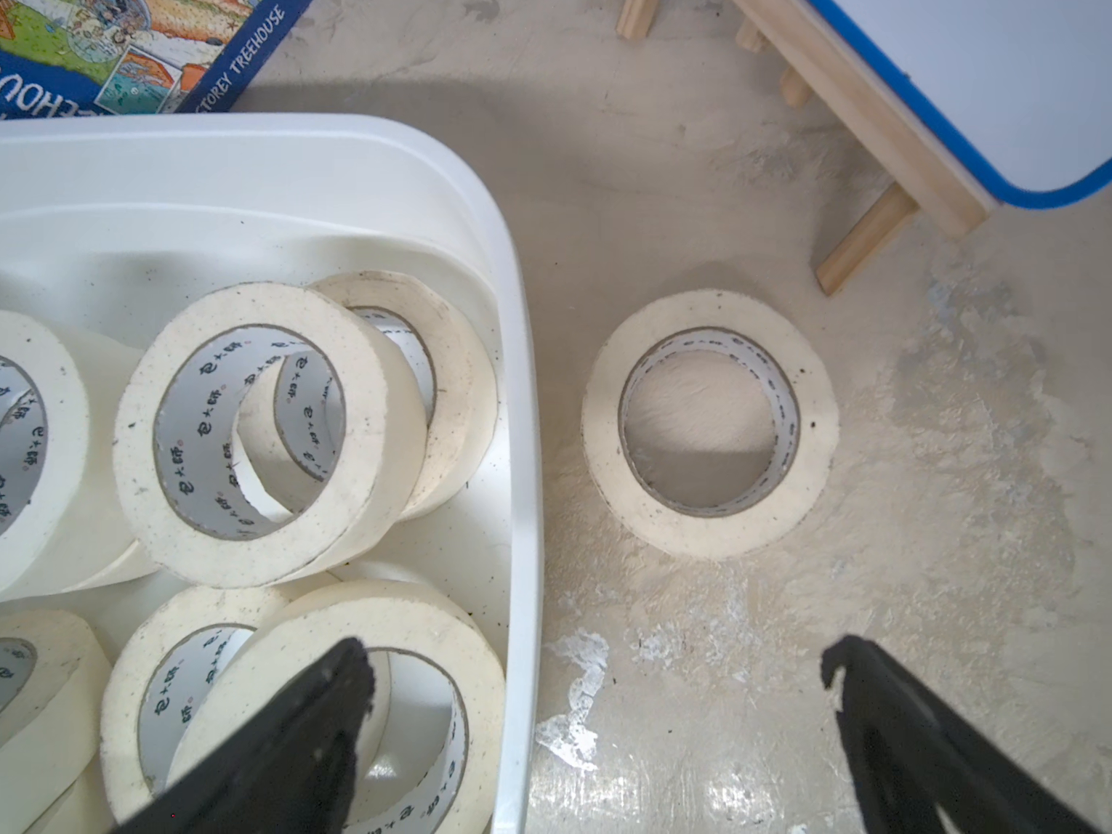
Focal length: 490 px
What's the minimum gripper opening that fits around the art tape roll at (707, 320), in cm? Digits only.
11.3
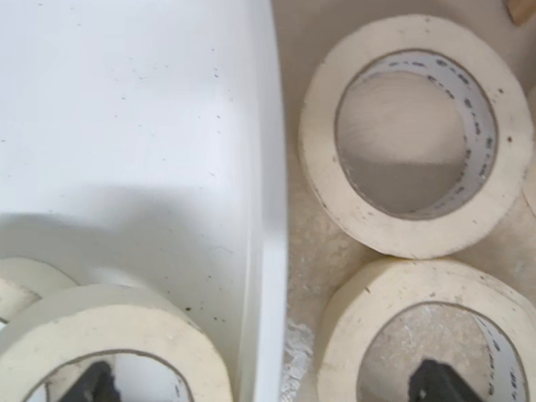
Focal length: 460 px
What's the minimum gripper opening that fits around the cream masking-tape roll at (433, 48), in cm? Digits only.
11.4
